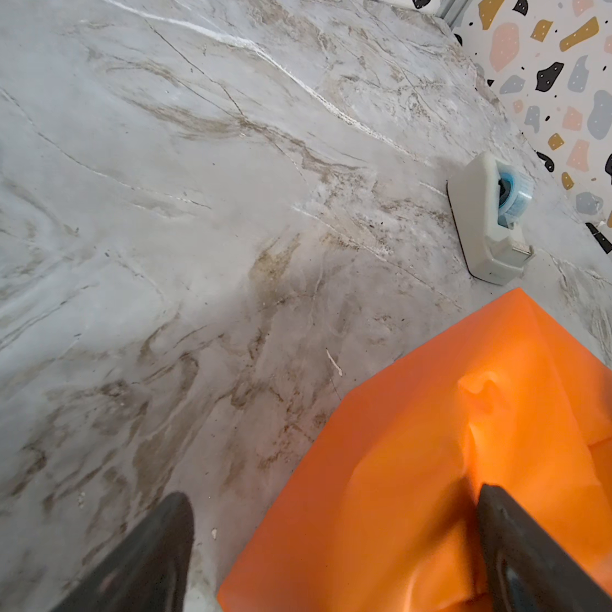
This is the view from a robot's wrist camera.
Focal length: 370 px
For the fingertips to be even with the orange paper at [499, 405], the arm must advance 2.2 cm.
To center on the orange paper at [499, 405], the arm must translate right.
